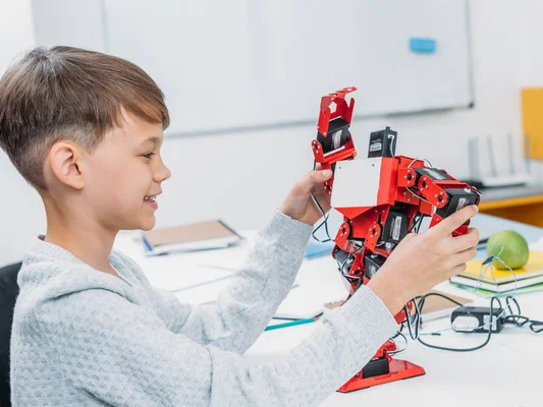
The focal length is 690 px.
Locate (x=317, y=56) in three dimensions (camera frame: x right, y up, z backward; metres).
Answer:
(0.22, 0.70, -3.24)

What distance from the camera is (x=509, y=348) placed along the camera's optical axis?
1160 mm

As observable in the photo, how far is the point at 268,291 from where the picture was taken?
1235 millimetres

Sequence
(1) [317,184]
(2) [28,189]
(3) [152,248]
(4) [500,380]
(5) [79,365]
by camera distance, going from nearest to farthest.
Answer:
(5) [79,365], (4) [500,380], (1) [317,184], (3) [152,248], (2) [28,189]

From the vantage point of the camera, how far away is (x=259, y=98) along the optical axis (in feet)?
10.5

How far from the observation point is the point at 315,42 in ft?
10.6

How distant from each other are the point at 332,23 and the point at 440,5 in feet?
1.97

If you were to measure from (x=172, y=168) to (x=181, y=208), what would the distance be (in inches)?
7.5

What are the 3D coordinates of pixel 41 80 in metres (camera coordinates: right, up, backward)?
(-0.31, 0.17, -0.94)

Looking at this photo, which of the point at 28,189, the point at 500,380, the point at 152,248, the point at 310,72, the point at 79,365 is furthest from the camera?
the point at 310,72

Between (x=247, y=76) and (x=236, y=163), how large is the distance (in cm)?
40

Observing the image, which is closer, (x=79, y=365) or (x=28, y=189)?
(x=79, y=365)

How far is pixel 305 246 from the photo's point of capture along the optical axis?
126 centimetres

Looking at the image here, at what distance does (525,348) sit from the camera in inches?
45.5

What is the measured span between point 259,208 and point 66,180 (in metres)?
2.37

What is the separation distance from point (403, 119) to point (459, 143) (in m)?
0.36

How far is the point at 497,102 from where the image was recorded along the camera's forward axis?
3.64m

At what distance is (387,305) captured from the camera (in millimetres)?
912

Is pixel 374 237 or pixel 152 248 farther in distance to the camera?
pixel 152 248

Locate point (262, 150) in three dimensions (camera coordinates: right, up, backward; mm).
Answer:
(-43, 254, -3255)

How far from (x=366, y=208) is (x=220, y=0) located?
225 cm

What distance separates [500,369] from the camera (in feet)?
3.52

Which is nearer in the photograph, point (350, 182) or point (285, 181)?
point (350, 182)
